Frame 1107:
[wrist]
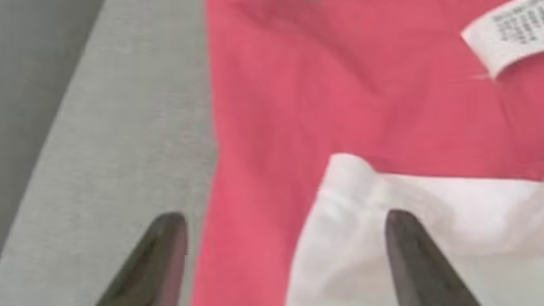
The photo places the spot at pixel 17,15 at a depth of 37.0 centimetres.
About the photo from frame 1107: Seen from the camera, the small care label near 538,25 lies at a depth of 19.1 centimetres.
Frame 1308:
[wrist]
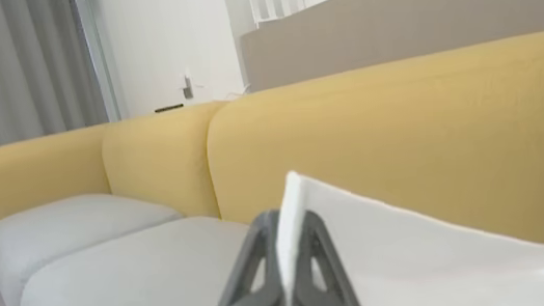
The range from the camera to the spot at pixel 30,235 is 170.2 centimetres.
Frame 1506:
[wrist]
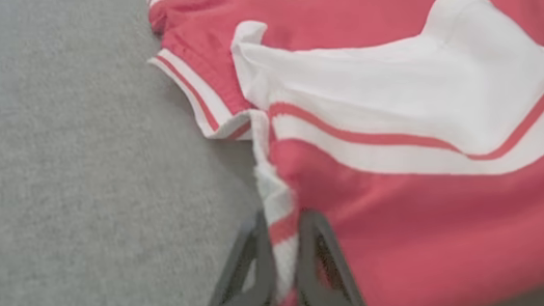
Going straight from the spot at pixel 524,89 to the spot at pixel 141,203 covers 13.5 centimetres.
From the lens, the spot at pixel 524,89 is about 17.3 centimetres away.
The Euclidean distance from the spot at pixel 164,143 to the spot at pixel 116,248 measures 5.0 centimetres.
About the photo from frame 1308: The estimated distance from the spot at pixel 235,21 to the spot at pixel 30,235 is 101.2 centimetres.
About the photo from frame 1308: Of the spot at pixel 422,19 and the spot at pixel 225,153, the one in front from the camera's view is the spot at pixel 422,19.
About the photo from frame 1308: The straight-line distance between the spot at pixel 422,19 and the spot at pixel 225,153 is 62.9 centimetres.
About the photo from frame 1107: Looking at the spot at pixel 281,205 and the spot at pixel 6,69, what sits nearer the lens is the spot at pixel 281,205.
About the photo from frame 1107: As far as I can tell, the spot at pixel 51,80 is 37.6 centimetres from the camera.
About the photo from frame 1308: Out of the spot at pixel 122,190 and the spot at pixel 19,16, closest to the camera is the spot at pixel 122,190.
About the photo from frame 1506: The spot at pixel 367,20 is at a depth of 25.4 centimetres.
